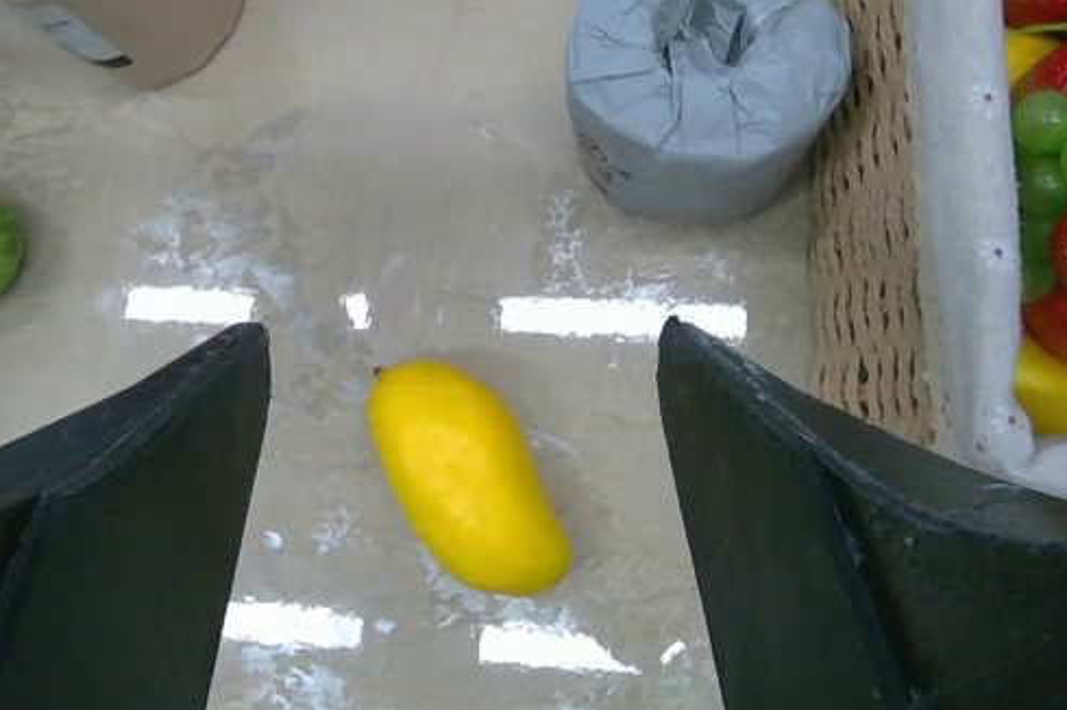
Q: How wide do my fingers need to spread to hold the mango at column 471, row 473 in inches?
A: 2.5
Q: How much length does the mango at column 471, row 473 have in inches?
A: 4.5
